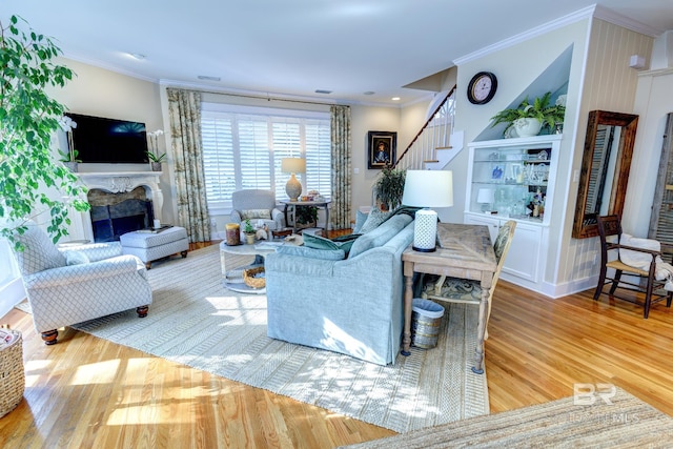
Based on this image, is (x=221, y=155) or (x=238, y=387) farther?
(x=221, y=155)

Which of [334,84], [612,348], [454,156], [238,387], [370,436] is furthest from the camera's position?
[334,84]

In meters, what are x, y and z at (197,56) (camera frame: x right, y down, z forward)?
(-1.71, -2.07, 3.97)

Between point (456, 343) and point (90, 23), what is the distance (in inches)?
172

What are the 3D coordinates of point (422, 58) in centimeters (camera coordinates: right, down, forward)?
(108, -208, 405)

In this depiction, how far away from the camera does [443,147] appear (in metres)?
4.56

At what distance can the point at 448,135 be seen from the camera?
4.84 metres

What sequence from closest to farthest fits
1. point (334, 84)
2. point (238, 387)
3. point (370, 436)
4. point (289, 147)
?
point (370, 436)
point (238, 387)
point (334, 84)
point (289, 147)

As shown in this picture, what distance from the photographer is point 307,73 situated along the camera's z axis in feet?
15.3

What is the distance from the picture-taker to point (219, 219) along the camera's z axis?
5938 millimetres

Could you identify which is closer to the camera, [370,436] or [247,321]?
[370,436]

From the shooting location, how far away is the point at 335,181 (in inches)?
266

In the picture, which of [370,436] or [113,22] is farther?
[113,22]

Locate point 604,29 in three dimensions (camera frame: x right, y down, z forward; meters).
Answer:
(2.48, -1.80, 2.99)

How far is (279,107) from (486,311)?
206 inches

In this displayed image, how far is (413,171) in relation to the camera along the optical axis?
226 centimetres

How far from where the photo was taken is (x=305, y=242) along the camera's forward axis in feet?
7.99

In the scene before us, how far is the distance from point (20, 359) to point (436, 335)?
2642 millimetres

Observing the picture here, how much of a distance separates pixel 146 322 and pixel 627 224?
509 cm

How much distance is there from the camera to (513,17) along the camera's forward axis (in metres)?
2.97

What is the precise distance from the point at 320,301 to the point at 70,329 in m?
2.17

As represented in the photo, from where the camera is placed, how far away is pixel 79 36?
3408 millimetres

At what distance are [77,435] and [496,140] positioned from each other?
14.2 feet
